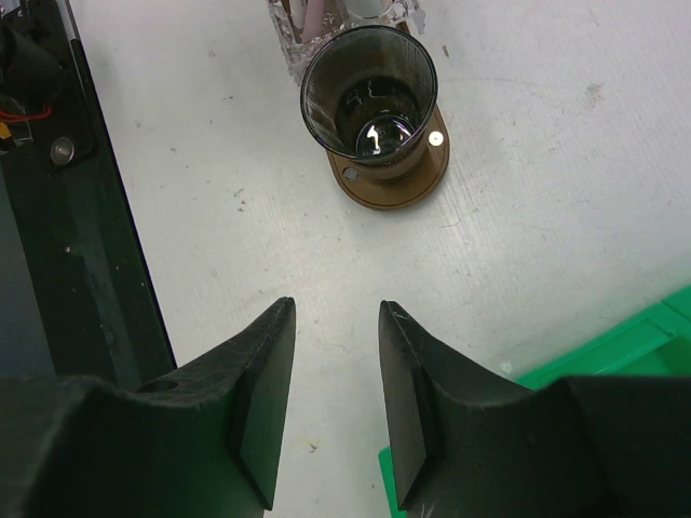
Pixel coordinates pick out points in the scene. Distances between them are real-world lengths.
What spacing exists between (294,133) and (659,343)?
338 millimetres

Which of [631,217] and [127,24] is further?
[127,24]

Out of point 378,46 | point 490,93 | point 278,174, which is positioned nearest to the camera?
point 378,46

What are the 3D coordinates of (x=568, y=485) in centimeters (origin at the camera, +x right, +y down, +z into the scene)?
(1.8, 1.8, 3.3)

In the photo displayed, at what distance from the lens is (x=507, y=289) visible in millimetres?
355

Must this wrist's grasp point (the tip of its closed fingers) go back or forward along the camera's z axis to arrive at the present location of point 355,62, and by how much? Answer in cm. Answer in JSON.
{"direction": "forward", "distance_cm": 12.6}

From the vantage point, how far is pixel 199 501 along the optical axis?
61 millimetres

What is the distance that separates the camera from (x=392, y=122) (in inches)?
12.10

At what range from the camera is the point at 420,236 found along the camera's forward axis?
37.3 cm

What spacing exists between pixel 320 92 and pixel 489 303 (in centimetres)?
21.7

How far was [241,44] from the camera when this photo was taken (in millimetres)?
424

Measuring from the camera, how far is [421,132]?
244 mm

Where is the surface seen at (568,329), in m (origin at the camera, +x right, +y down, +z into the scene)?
(0.183, 0.059, 0.343)

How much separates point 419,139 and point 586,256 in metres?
0.182

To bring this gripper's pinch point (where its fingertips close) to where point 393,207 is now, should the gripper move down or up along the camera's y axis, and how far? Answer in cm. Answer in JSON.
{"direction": "up", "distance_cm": 6.0}

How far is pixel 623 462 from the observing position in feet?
0.097

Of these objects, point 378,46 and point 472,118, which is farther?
point 472,118

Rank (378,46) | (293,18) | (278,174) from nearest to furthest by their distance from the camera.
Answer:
(378,46)
(293,18)
(278,174)

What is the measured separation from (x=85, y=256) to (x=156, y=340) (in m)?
0.122

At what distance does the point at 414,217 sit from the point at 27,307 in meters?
0.423

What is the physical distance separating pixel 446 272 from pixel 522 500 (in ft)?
1.091

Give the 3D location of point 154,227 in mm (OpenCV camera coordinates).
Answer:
(-192, -31, 431)

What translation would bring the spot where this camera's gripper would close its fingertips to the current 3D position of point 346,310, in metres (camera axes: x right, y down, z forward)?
(0.005, 0.029, 0.233)

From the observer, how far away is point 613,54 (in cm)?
34.9

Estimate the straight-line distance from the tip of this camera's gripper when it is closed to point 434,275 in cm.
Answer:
23.4

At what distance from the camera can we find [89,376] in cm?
43.3
